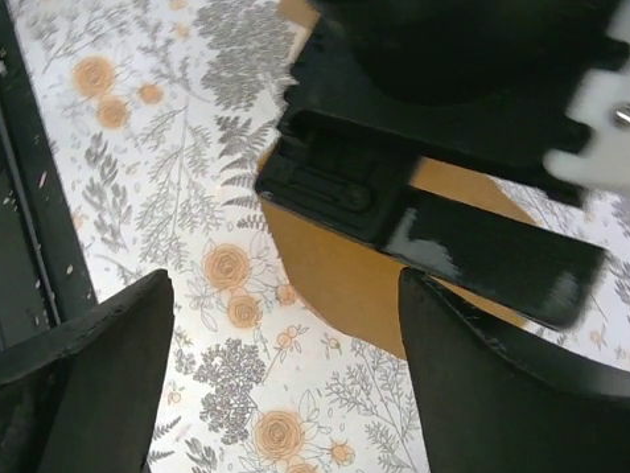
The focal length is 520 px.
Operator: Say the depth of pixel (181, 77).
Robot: 46.8cm.
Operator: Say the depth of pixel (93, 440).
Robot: 8.7cm.
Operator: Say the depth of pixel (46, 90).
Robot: 45.6cm.
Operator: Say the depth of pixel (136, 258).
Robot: 44.4cm.
